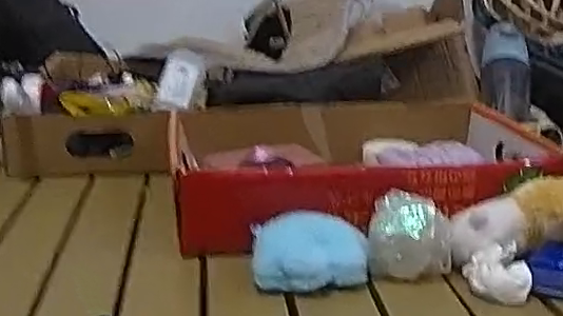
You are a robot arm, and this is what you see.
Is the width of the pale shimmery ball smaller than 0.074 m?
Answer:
Yep
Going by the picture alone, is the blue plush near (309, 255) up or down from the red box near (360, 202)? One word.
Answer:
Down
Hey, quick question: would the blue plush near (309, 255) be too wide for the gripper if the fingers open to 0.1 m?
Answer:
Nope
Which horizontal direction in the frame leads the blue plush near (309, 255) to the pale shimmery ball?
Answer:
Right
